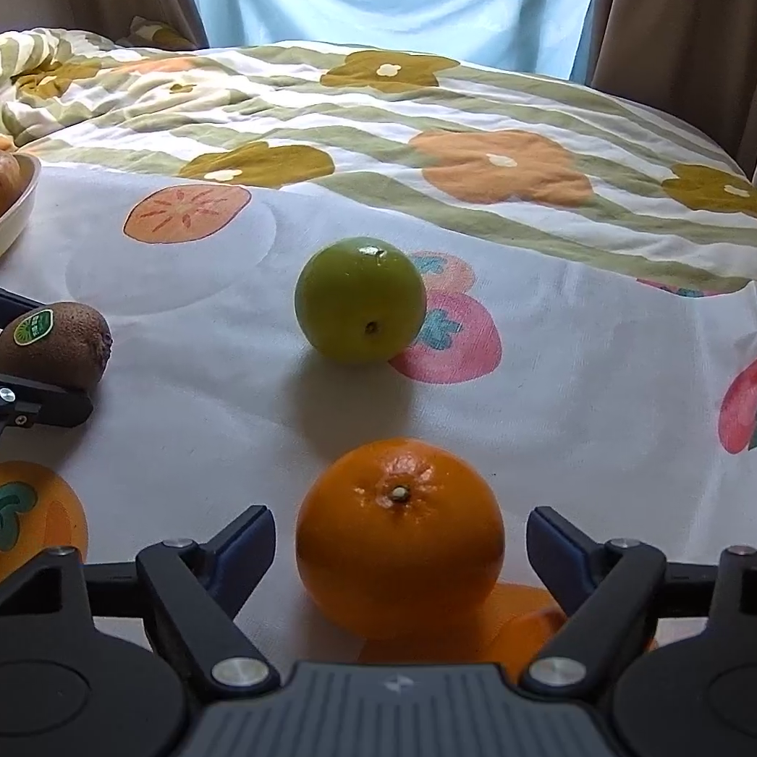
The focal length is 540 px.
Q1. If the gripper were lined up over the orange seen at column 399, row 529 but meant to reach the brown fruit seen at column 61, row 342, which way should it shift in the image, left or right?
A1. Left

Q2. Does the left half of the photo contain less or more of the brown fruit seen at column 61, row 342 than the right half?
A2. More

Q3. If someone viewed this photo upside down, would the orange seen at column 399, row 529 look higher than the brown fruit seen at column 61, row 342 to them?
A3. Yes

